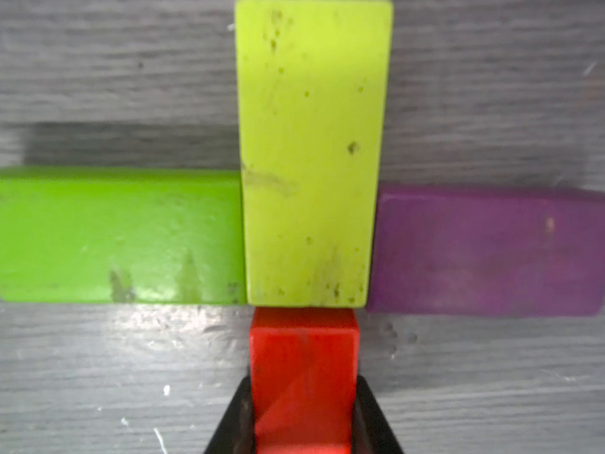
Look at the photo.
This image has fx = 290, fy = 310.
What left/right and up/down correction puts the red block at (304, 353) dead ahead of the jaws? Measure in m. 0.00 m left; 0.03 m up
sideways offset the green block at (109, 237) vs gripper
Measure in m. 0.04 m left
Is the gripper to the left of the purple block at (498, 255) in the image? (Y/N) Y
Calculate the end-effector-frame translation, excluding approach, that aligns the gripper with the lime block at (311, 152). Measure in m. 0.00 m right; 0.07 m up
How far is the green block at (109, 237) from the tool's pointing line, up or down, in the wrist camera image? Measure in m. 0.06 m up
